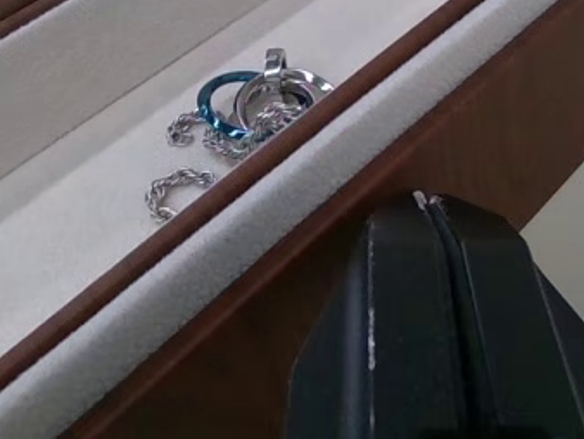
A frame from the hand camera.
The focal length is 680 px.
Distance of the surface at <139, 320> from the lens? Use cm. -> around 8.1 cm
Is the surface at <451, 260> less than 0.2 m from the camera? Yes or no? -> yes
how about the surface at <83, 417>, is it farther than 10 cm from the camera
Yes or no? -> no
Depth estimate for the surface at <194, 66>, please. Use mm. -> around 147 mm
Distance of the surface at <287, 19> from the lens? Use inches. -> around 6.0 in
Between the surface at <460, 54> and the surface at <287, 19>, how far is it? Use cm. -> around 6.3 cm
